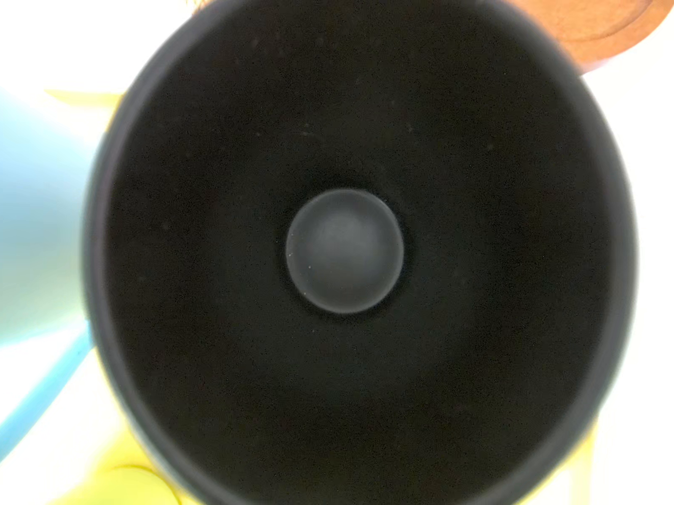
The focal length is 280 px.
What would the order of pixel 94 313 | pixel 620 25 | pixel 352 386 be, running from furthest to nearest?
pixel 620 25 > pixel 352 386 > pixel 94 313

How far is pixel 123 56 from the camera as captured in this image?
0.500 ft

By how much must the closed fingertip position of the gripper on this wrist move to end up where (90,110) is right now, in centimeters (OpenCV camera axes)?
(-13.4, -12.0, 5.5)

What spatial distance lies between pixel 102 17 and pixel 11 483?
242 millimetres

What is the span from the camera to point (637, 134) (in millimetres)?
148

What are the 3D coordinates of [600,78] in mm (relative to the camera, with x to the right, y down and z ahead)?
(138, -86, 149)

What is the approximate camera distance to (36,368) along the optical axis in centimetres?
15.0

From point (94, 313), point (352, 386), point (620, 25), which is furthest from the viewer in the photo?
point (620, 25)

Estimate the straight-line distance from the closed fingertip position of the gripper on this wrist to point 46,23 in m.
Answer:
0.243

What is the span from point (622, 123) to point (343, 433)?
196 mm

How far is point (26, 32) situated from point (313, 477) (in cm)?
25.8

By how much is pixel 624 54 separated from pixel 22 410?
0.997 ft

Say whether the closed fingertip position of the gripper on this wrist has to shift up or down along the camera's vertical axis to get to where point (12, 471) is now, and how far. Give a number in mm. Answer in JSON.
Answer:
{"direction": "down", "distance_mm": 62}

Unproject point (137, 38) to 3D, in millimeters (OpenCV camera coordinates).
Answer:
(-114, -114, 152)

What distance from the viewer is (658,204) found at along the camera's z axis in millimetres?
148

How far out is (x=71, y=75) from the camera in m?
0.153

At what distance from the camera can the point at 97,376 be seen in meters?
0.148

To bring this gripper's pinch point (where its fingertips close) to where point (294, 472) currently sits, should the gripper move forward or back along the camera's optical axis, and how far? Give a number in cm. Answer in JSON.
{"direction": "back", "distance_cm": 3.9}

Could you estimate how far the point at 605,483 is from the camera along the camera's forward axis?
5.77 inches

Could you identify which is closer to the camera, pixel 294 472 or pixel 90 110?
pixel 294 472

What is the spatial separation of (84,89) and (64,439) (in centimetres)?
17.8

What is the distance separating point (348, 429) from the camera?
73mm

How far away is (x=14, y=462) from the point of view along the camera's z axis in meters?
0.148

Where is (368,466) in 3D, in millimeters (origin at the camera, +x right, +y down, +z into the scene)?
(7, 43, 63)

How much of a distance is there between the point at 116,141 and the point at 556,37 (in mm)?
195

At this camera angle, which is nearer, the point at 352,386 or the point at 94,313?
the point at 94,313
